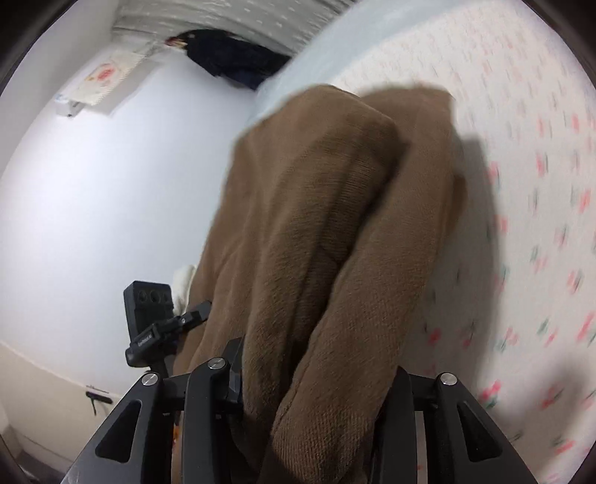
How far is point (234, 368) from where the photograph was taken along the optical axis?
78 millimetres

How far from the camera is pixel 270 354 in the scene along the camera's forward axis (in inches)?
2.81

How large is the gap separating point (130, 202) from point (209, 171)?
68.4 cm

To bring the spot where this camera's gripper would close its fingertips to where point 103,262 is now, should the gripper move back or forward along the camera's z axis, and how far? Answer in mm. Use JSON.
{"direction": "forward", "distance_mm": 964}

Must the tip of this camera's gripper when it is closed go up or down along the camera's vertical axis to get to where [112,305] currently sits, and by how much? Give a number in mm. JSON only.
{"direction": "down", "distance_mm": 273}

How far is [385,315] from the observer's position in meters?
0.065

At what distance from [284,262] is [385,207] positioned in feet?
0.139

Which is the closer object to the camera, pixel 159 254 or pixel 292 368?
pixel 292 368

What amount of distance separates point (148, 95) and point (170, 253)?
1419 millimetres

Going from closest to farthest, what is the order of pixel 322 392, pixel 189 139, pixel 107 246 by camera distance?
pixel 322 392 < pixel 107 246 < pixel 189 139

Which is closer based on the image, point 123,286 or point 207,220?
point 123,286

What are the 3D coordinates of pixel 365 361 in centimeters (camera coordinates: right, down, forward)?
(2.0, 3.1, 6.2)

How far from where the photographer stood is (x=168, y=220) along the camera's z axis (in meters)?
1.417

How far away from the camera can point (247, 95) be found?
193.2 cm

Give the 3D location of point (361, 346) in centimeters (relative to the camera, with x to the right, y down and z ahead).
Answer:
(1.9, 2.7, 6.4)

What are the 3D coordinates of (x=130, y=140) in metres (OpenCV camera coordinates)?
(-1.282, -0.896, 1.208)

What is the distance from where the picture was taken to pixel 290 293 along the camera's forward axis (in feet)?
0.243

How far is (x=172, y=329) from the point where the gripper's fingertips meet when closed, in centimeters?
15.6

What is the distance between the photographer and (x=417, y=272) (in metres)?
0.067

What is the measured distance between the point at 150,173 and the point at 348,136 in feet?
5.790

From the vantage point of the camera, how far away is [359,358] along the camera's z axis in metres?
0.063

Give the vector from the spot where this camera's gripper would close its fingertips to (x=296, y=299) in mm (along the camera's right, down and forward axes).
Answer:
(-2, -23, -55)

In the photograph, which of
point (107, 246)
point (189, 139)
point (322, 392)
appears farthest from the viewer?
point (189, 139)

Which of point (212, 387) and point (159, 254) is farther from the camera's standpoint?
point (159, 254)

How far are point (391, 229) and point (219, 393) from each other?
84mm

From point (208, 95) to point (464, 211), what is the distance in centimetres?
234.1

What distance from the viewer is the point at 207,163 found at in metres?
1.645
